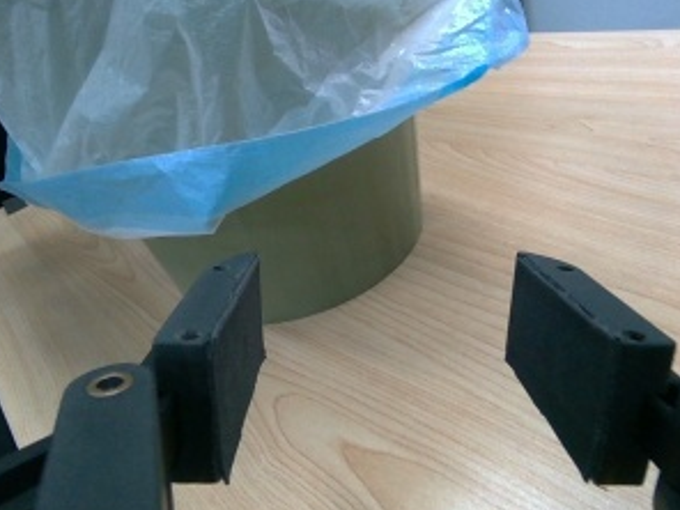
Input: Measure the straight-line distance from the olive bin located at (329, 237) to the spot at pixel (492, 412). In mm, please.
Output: 108 mm
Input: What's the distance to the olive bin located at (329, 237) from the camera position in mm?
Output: 244 mm
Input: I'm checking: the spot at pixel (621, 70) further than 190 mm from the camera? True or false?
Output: True
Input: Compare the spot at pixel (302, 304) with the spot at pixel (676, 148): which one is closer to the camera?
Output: The spot at pixel (302, 304)
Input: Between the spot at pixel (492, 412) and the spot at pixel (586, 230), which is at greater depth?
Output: The spot at pixel (586, 230)
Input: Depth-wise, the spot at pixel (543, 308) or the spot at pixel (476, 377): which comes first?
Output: The spot at pixel (543, 308)
